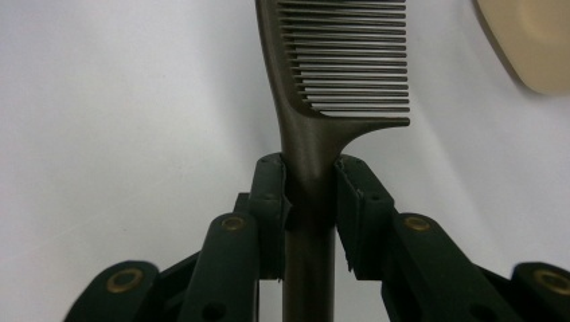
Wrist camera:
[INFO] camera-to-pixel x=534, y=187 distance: 150 millimeters.
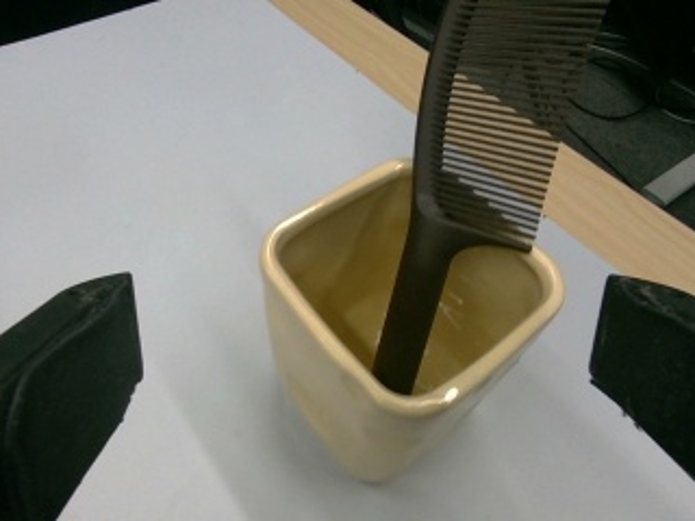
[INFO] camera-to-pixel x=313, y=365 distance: 158 millimeters.
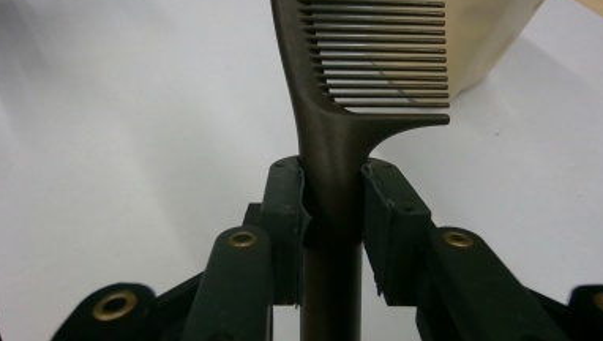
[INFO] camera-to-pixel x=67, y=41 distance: 280 millimeters.
